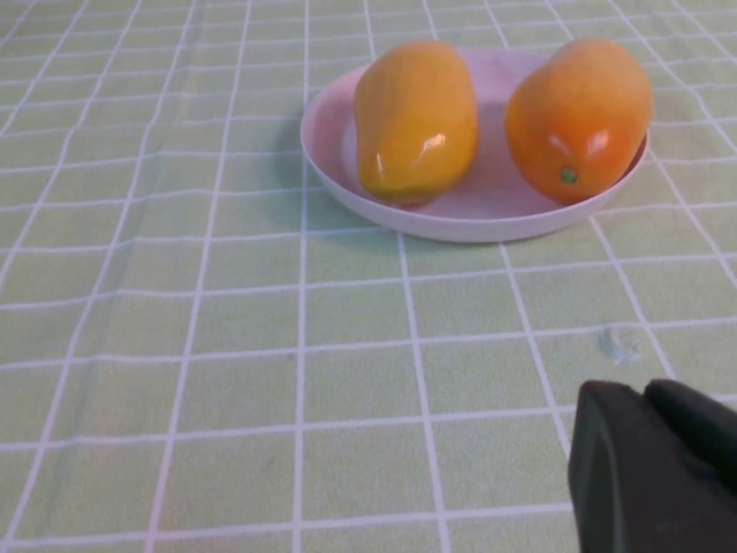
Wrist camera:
After spinning the image half a turn, is the pink plate seen at <492, 206> on the right-hand side?
no
If someone accidentally deleted half the image and the part of the pink plate seen at <492, 206> survived, which half went, left or right?
left
